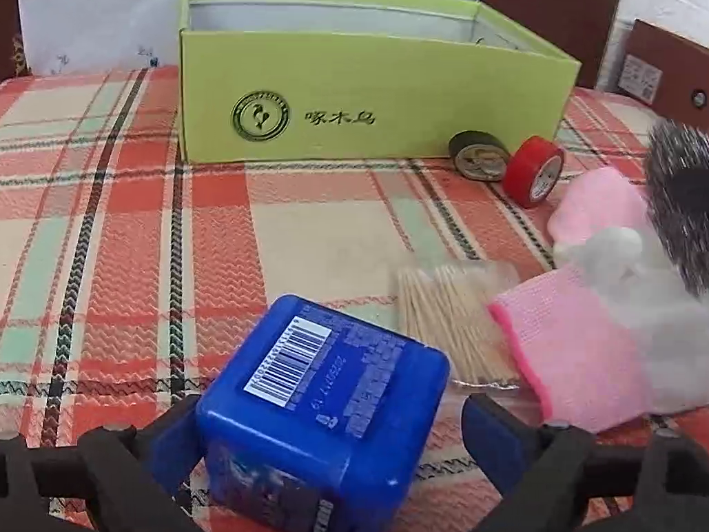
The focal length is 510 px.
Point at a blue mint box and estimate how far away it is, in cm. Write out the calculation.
Pixel: (314, 424)
Endpoints: (210, 385), (417, 462)
Span in pixels = sqrt((417 - 210)^2 + (462 - 385)^2) = 221 px
Actual span ≈ 5.4 cm
Distance = focal length * actual span / span in pixels = 510 * 5.4 / 221 = 12.5 cm
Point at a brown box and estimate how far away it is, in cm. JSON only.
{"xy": [681, 79], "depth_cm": 49.6}
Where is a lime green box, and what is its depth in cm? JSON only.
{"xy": [287, 69], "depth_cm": 27.9}
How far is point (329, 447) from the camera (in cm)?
11.5
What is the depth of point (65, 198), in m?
0.27
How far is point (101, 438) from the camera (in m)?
0.09
